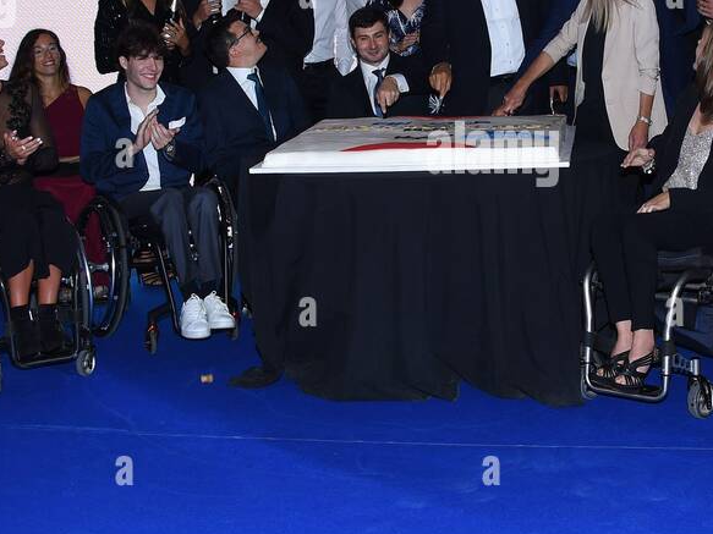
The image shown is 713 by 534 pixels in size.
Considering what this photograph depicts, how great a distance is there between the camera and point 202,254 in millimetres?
4803

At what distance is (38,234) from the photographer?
454cm

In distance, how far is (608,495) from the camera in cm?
330

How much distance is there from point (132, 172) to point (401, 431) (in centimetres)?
163

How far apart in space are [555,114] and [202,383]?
168 centimetres

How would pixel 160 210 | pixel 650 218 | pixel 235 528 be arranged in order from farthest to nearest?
pixel 160 210, pixel 650 218, pixel 235 528

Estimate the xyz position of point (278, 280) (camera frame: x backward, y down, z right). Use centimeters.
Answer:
(-419, 4, -24)

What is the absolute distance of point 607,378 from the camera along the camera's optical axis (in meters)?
3.97

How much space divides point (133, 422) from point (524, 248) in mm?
1290

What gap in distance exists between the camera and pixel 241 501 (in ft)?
11.2

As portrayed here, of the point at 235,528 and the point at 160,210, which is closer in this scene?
the point at 235,528

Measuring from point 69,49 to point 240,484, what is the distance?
13.8 feet

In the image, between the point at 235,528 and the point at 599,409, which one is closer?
the point at 235,528

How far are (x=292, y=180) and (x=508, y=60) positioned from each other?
1.45 m

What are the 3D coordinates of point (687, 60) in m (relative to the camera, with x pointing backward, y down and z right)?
(-5.04, -0.81, 1.29)

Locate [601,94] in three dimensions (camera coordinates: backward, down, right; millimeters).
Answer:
(-4609, -610, 864)

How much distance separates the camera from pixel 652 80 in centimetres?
452

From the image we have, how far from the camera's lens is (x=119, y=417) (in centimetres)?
417

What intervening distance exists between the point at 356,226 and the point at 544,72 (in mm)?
1339

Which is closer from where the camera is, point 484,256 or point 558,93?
point 484,256

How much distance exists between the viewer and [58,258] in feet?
15.0

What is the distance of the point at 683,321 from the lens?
4.08 m

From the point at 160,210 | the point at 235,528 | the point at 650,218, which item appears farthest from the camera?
the point at 160,210
